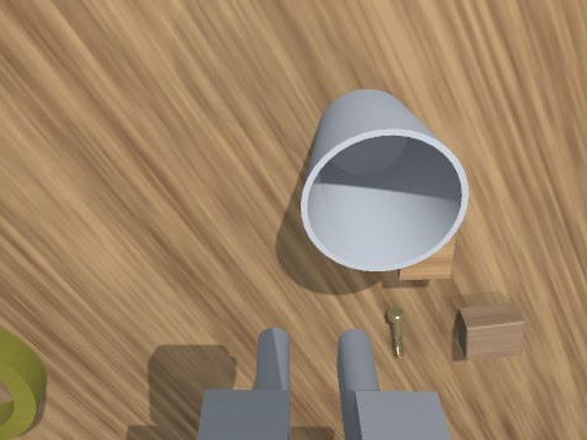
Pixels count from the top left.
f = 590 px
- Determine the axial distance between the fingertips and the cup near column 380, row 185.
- Approximately 17.2 centimetres
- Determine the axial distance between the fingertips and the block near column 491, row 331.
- Approximately 17.7 centimetres
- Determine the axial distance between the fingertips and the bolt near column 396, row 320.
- Approximately 18.6 centimetres
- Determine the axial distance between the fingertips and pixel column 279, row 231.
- Approximately 19.1 centimetres
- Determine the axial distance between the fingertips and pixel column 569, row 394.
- Approximately 20.5 centimetres
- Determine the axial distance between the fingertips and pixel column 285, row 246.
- Approximately 19.2 centimetres
